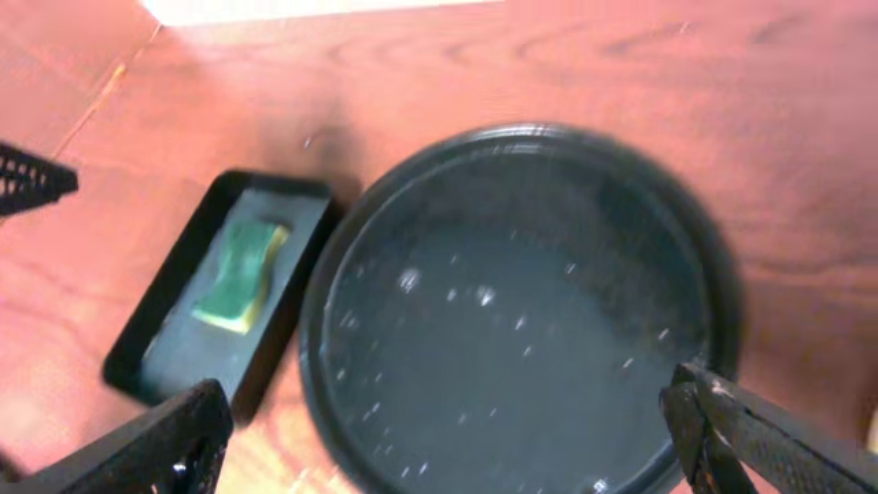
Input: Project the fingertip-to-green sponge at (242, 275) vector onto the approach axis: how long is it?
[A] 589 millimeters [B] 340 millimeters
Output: B
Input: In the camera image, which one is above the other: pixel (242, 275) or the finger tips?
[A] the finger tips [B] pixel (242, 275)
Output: B
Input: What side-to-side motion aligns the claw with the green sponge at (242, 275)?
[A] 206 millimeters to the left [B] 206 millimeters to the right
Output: A
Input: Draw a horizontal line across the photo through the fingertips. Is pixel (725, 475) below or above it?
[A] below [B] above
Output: A
